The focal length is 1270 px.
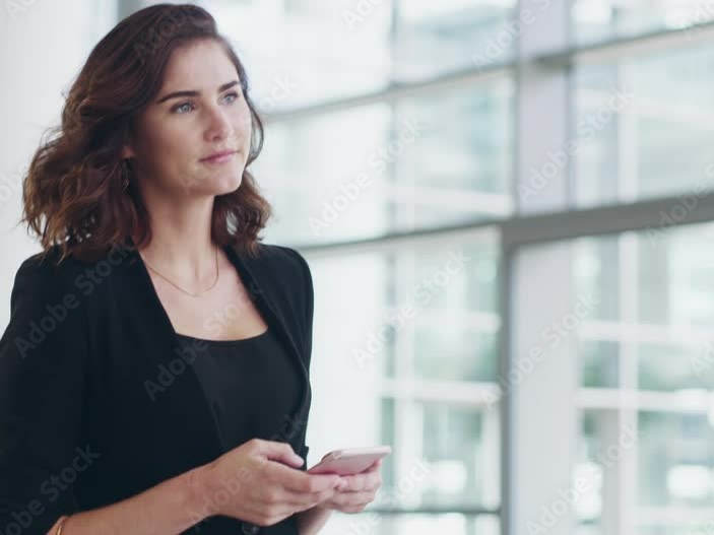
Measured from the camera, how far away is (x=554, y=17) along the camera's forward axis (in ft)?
16.0

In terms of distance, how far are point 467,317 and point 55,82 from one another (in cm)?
209

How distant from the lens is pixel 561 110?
4.86 meters

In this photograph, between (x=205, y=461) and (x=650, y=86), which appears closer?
(x=205, y=461)

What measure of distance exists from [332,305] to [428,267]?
58cm

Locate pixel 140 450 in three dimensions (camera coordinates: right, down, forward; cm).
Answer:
(-30, 26, 175)

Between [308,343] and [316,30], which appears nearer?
[308,343]

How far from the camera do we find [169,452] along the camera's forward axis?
1762 millimetres

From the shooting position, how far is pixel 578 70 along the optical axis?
190 inches

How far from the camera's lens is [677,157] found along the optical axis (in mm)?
4453

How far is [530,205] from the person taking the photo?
4869 millimetres

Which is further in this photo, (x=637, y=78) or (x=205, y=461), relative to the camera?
(x=637, y=78)

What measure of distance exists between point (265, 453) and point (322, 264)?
13.9 feet

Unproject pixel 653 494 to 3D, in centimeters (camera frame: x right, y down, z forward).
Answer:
(106, 82, 461)

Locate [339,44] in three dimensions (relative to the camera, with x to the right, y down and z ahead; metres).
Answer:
(-0.08, -1.02, 5.76)

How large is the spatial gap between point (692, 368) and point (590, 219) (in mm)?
631

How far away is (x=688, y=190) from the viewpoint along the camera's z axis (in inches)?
171

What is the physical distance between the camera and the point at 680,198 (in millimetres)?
4338

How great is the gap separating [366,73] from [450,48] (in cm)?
52

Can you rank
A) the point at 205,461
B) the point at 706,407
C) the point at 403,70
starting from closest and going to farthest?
1. the point at 205,461
2. the point at 706,407
3. the point at 403,70

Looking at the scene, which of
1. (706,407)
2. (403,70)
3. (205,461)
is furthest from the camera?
(403,70)

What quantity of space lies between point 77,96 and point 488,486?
12.2 feet

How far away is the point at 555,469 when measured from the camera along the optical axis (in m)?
4.97
